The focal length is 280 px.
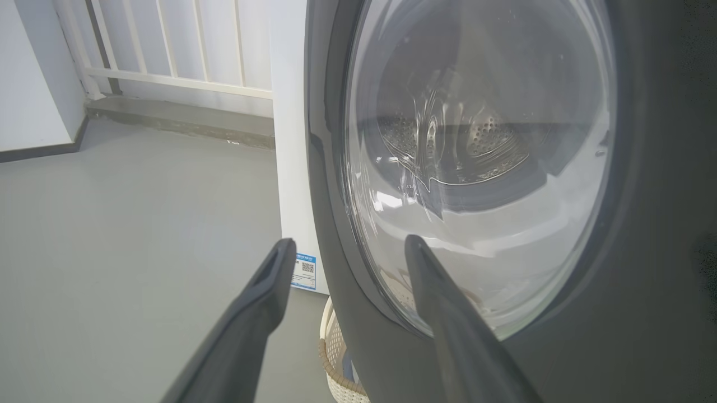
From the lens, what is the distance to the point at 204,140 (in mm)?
1279

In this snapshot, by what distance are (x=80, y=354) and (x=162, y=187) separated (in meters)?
0.582

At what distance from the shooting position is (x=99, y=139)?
1.191 m

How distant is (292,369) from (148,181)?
0.853 m

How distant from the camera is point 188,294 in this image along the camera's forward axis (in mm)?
614

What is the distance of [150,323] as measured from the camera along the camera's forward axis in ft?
1.801

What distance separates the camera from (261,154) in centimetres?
120.8

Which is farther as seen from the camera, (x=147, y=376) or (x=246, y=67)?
(x=246, y=67)

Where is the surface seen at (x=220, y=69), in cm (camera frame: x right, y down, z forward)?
(-59.9, -58.0, 122.0)

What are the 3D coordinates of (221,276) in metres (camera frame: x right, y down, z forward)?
(-0.321, 0.188, 0.666)

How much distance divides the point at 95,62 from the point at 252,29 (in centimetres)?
77.7

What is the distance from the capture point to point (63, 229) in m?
0.731

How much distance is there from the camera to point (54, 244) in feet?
2.240

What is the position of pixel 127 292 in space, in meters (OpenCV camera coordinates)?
(-0.502, 0.208, 0.600)

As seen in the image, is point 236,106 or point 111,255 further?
point 236,106

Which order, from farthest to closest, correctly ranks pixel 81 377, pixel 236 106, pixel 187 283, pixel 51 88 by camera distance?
pixel 236 106 → pixel 51 88 → pixel 187 283 → pixel 81 377

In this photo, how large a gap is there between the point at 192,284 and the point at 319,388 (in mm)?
375

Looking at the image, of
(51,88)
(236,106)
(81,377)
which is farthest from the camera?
(236,106)

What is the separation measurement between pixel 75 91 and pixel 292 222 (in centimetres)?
136.7

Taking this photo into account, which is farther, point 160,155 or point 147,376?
point 160,155

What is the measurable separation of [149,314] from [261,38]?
1.054 meters

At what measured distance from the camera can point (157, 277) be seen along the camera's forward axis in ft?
2.104

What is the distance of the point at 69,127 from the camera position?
1054 millimetres
